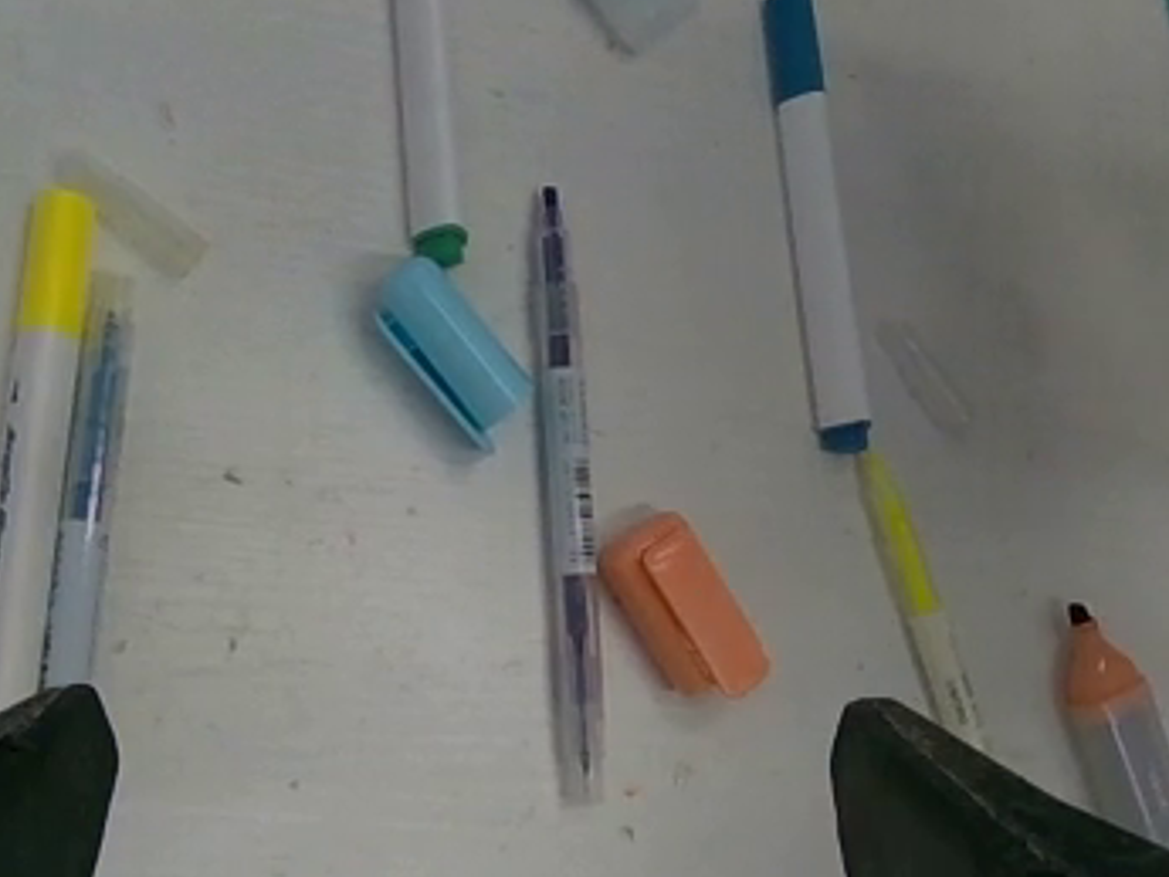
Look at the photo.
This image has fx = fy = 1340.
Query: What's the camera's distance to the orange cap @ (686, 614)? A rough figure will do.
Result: 0.31 metres
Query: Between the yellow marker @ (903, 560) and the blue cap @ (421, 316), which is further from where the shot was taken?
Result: the yellow marker
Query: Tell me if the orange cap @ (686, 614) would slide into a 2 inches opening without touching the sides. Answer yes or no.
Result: yes
